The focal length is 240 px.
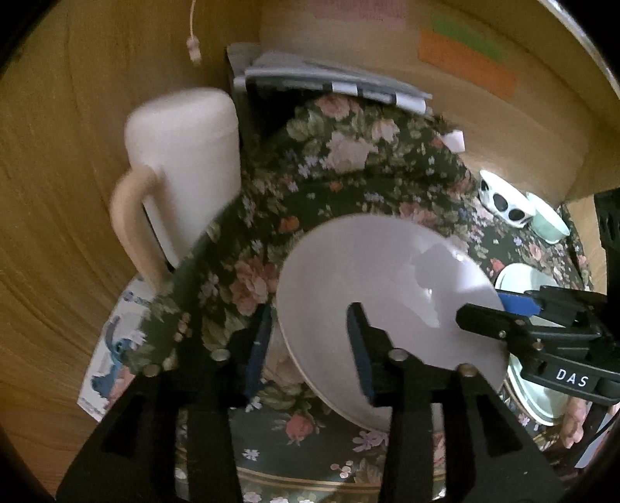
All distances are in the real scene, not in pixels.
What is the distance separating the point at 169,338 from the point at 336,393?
0.313ft

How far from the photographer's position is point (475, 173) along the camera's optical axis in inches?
15.33

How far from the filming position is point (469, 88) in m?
0.273

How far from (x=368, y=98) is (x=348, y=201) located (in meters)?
0.129

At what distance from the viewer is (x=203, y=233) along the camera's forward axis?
14.3 cm

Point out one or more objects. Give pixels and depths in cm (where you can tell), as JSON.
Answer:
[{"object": "cream mug", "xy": [186, 163], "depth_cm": 11.8}, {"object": "wooden wall", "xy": [58, 155]}]

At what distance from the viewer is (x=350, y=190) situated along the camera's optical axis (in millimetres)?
294

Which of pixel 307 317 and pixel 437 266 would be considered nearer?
pixel 307 317

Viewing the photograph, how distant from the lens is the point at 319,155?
0.261 m

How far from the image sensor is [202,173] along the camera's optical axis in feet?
0.426

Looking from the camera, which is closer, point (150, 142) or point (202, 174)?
point (150, 142)

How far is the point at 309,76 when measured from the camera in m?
0.191

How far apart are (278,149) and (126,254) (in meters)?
0.190

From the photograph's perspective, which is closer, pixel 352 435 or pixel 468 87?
pixel 352 435

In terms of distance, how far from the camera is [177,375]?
0.064 metres

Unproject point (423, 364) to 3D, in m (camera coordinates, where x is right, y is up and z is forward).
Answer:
(0.039, -0.040, 0.068)

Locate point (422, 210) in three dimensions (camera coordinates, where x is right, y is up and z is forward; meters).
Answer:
(0.151, 0.053, 0.292)

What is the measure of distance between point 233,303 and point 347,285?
93 mm
